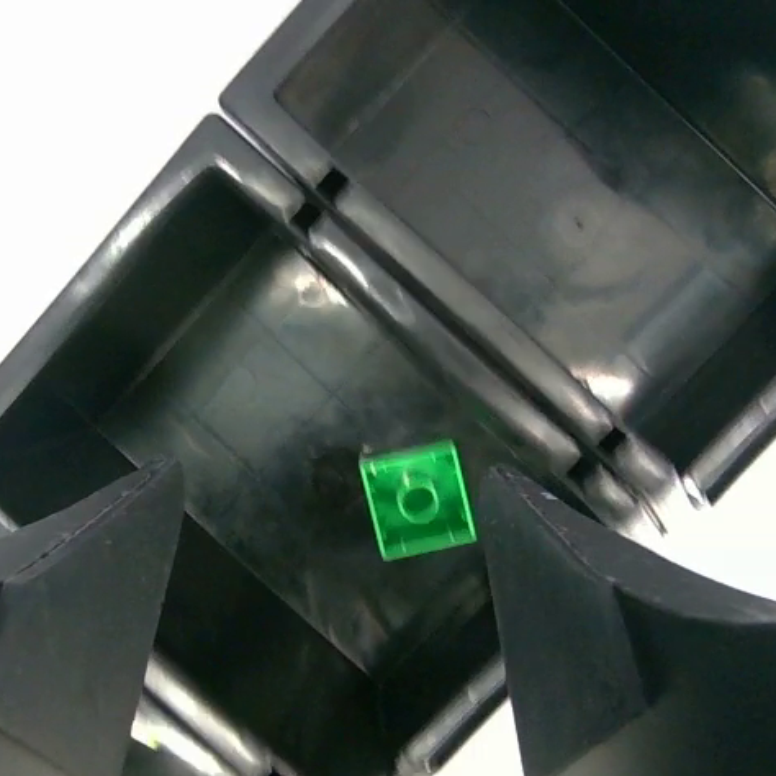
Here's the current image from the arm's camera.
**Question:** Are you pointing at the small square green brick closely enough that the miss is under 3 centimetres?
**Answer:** no

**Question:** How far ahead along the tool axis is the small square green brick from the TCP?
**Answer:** approx. 3.0 centimetres

